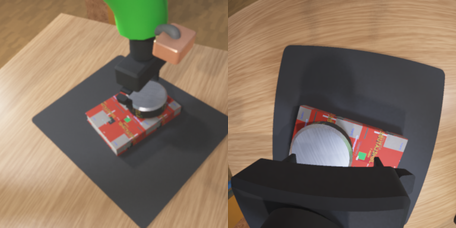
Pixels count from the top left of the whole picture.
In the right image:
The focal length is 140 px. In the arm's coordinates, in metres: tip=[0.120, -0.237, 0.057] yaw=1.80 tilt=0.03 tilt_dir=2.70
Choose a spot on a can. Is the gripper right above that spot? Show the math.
Can: at (322, 145)
Where the gripper would land: (336, 153)
Gap right in the image ≈ -0.017 m
Gap up in the image ≈ 0.009 m
Image right, in the arm's axes = (cos(yaw), sin(yaw)) = (cos(1.80), sin(1.80)) = (-0.227, 0.974)
Image up, in the arm's axes = (-sin(yaw), cos(yaw)) = (-0.974, -0.227)
Move = gap right × image right + gap up × image up = -0.017 × (-0.227, 0.974) + 0.009 × (-0.974, -0.227) = (-0.005, -0.019) m
Target = tip + move = (0.120, -0.237) + (-0.005, -0.019) = (0.115, -0.256) m
Length of the move = √((-0.005)² + (-0.019)²) = 0.01965 m
Lined up (within 0.02 m)? 0.01965 < 0.02, so yes
